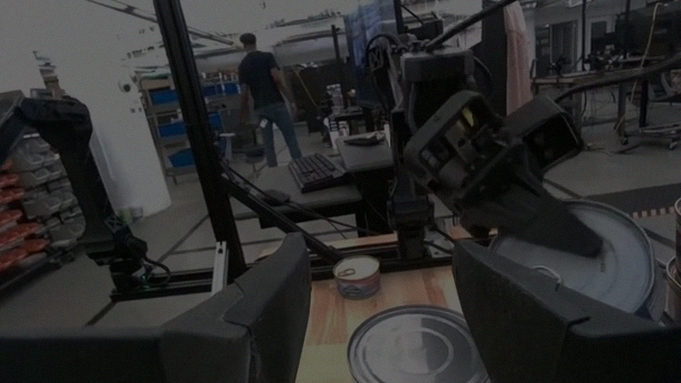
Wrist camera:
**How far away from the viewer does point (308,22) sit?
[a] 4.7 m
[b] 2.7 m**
[a]

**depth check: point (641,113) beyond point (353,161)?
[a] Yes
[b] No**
[a]

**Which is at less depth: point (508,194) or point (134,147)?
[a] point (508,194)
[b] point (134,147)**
[a]

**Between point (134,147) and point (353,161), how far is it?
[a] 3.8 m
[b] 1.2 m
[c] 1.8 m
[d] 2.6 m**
[a]

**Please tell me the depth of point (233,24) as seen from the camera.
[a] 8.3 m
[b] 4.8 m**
[b]

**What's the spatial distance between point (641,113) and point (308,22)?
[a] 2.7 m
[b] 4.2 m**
[b]

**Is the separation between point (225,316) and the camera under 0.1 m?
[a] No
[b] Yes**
[b]

